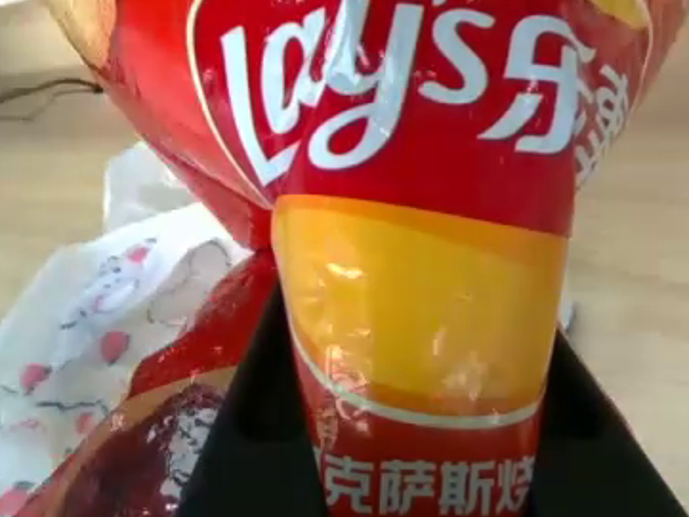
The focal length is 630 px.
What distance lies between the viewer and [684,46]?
1.396 feet

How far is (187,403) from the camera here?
4.10 inches

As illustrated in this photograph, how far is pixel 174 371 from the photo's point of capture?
0.366 ft

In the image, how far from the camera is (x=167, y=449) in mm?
99

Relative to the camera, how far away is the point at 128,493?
9.4cm

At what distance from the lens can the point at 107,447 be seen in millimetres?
100

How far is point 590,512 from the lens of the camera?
0.224 feet
